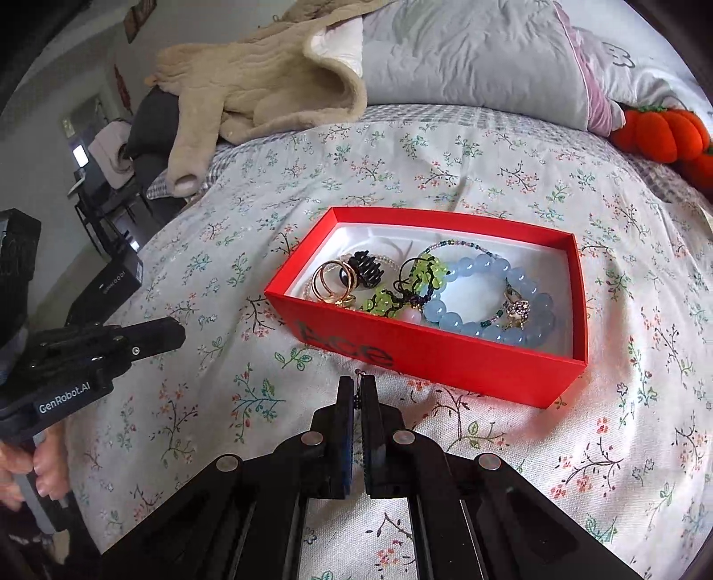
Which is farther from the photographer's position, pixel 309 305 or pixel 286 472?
pixel 309 305

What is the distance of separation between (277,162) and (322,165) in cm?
12.0

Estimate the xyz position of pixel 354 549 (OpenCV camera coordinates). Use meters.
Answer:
(-0.002, 0.120, 0.102)

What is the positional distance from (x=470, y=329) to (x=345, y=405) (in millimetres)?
72

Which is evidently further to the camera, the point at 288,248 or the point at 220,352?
the point at 288,248

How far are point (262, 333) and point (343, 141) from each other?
14.57 inches

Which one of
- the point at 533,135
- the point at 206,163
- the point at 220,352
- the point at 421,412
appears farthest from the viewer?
the point at 206,163

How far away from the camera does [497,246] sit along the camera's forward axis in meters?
0.15

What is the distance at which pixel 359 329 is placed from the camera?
144mm

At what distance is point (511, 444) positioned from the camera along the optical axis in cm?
11.5

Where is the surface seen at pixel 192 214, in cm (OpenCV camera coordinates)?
(-31.9, -19.2, 43.4)

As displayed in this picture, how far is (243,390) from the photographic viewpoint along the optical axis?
183mm

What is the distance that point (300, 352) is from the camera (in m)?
0.20

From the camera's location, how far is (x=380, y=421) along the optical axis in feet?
0.29

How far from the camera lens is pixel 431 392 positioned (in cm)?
14.2

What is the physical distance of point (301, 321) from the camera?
0.552 feet

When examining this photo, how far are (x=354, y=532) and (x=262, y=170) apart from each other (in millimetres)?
592
